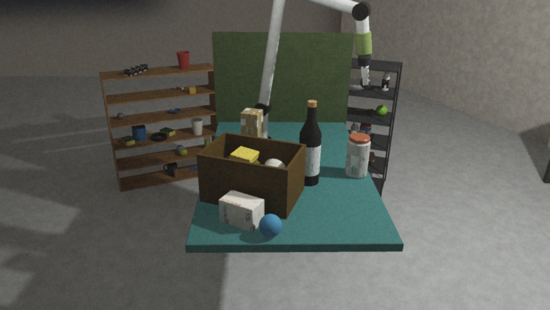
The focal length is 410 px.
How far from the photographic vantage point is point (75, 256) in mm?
2265

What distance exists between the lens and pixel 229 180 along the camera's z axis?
4.227 feet

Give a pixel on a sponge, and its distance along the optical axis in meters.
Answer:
[245,154], 1.322 meters

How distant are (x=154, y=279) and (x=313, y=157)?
1.199 m

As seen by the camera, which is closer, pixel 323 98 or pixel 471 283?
pixel 323 98

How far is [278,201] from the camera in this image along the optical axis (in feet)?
4.127

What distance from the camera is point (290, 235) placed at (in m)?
1.201

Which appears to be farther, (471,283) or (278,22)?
(471,283)

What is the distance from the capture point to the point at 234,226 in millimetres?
1239

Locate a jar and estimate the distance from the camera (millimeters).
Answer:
(357, 155), 1474 millimeters

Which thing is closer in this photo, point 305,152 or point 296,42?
point 305,152

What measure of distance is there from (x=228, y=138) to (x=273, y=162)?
20.9 centimetres

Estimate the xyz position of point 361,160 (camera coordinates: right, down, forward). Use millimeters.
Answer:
(311, 21, 1483)

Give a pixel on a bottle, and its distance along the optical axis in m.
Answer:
[312,145], 1.396 m

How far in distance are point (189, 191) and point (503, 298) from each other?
1.986 metres

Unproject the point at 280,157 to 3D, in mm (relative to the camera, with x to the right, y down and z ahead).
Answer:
(20, 9, 1416)

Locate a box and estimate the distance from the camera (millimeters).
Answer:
(241, 210), 1202 millimeters

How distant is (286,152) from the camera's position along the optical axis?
4.596 feet

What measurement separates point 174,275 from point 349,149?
1.209 meters

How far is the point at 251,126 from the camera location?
5.184 feet

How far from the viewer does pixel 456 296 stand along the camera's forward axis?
6.669 ft
